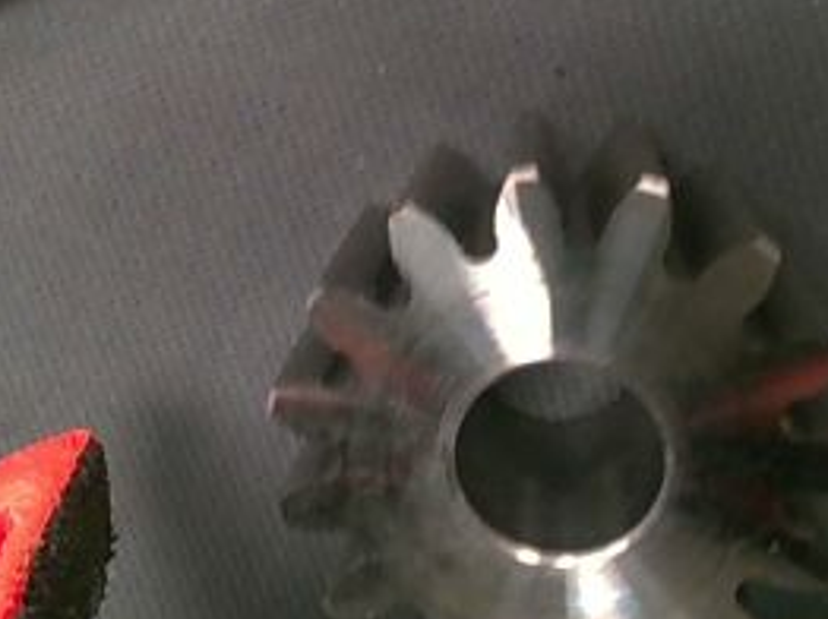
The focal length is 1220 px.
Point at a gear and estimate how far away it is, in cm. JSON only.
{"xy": [538, 393], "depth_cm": 10.9}
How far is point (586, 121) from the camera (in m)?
0.106
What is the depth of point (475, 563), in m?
0.093
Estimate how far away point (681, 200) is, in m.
0.106
